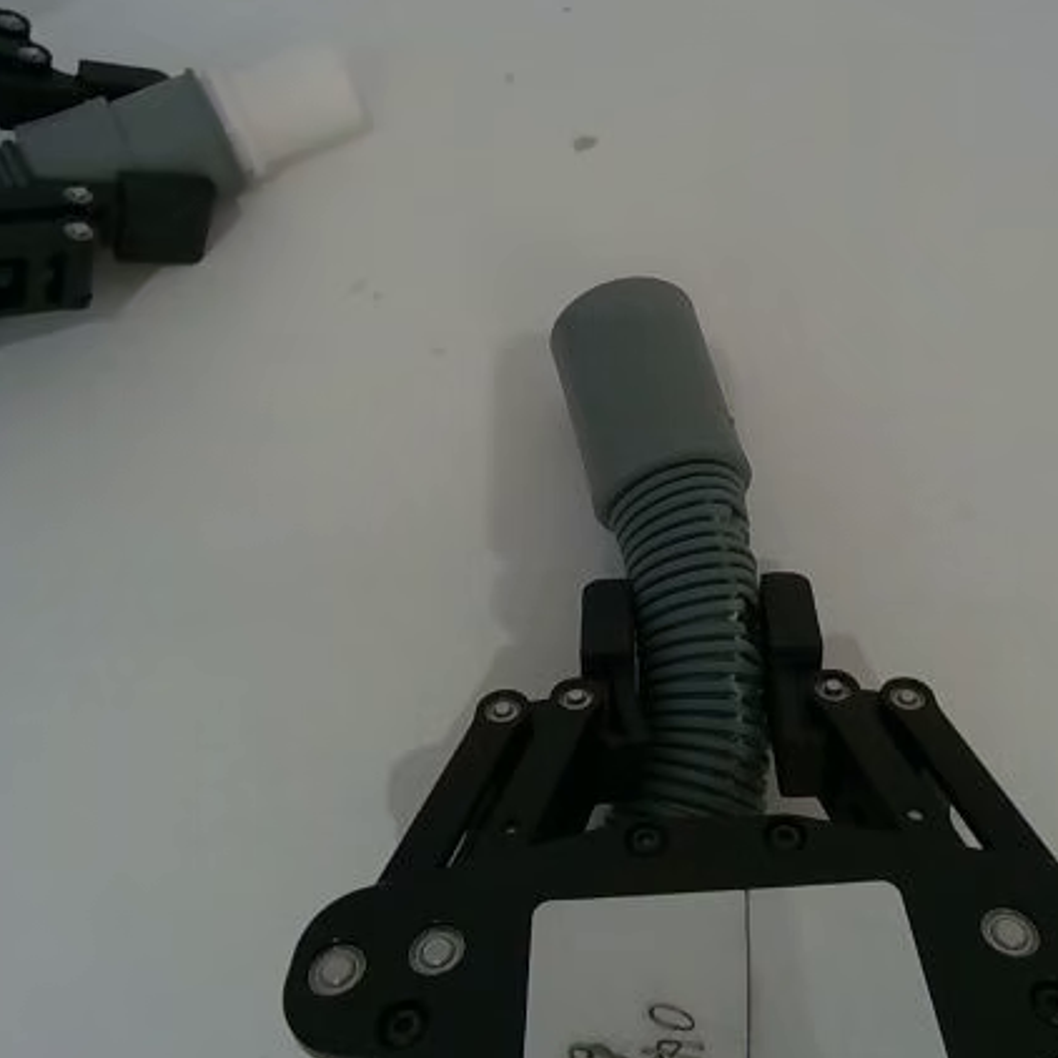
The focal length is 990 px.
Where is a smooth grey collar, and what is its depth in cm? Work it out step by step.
Position in the image: (638, 377)
Opposite edges: (570, 411), (715, 372)
Apparent size = sqrt((715 - 570)^2 + (411 - 372)^2) = 150 px
Physical size ≈ 2.6 cm
Depth = focal length * physical size / apparent size = 990 * 2.6 / 150 = 17.2 cm
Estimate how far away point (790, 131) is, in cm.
20.4
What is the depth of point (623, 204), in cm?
19.6
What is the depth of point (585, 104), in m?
0.21
